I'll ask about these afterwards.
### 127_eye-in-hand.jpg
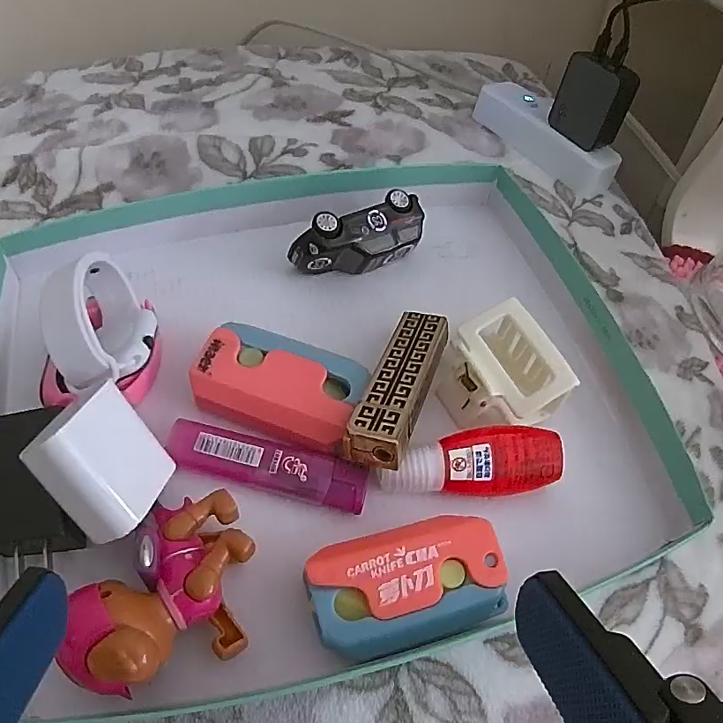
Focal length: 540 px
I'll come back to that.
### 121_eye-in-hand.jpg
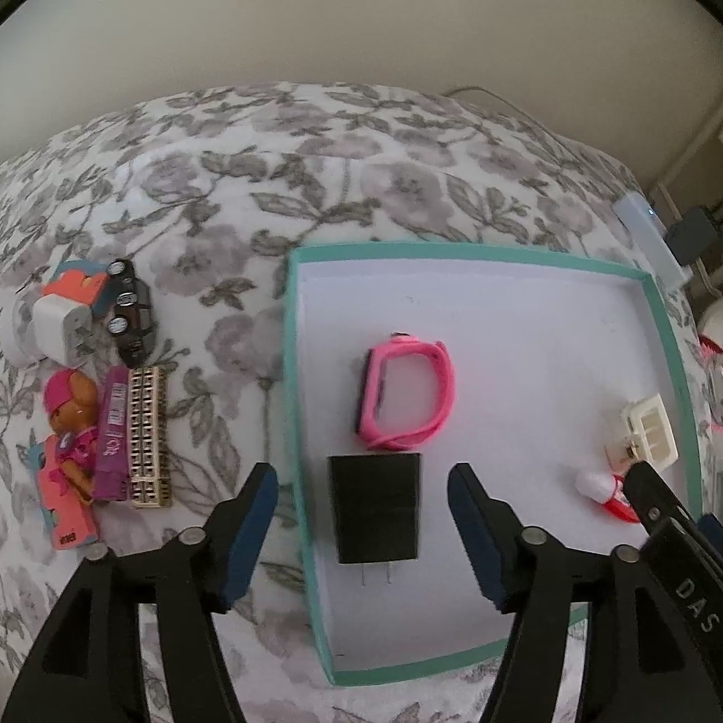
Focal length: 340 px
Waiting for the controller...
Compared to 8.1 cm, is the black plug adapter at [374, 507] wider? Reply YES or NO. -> NO
